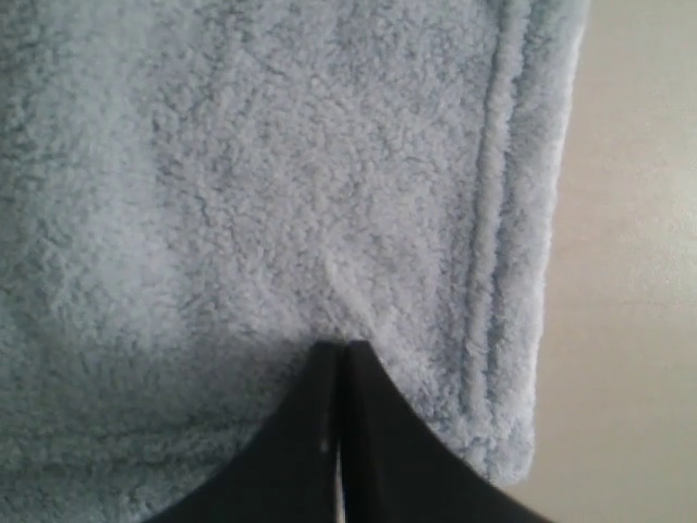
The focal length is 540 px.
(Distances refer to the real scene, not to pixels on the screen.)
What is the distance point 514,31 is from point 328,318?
7.7 centimetres

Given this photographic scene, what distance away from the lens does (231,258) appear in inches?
4.40

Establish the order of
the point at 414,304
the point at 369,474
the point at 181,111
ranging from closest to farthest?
1. the point at 369,474
2. the point at 181,111
3. the point at 414,304

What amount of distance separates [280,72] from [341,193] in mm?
28

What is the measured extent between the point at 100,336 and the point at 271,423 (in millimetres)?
45

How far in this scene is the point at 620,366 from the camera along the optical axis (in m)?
0.150

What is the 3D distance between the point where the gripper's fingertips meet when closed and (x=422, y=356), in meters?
0.021

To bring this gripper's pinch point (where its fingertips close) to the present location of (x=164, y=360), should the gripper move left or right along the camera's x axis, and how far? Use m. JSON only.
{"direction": "left", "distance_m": 0.037}

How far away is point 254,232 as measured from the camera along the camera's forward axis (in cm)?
11.2

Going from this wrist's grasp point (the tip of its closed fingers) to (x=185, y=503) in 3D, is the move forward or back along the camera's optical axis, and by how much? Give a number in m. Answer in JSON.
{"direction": "back", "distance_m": 0.059}

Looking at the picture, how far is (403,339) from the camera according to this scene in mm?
126

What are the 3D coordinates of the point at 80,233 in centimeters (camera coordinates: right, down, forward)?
(-5.0, -0.1, 10.1)

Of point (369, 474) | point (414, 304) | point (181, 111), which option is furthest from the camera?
point (414, 304)

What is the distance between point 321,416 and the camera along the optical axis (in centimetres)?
8.4

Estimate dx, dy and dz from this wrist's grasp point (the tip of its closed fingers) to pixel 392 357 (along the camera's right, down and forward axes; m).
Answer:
(0.011, -0.004, 0.006)

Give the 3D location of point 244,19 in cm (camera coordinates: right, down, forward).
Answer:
(-2.0, -4.3, 10.5)

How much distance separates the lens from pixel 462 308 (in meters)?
0.129

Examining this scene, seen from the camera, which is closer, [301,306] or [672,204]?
[301,306]

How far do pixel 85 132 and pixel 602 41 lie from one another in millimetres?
119

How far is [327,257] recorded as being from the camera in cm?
11.7

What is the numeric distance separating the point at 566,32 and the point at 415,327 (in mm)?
76

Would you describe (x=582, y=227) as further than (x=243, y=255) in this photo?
Yes

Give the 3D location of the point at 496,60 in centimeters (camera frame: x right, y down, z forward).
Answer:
(3.4, -4.0, 12.2)

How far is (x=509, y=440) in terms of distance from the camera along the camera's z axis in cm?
13.9

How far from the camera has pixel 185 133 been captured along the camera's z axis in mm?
106

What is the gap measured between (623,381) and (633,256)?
1.41 inches

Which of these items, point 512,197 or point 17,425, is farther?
point 512,197
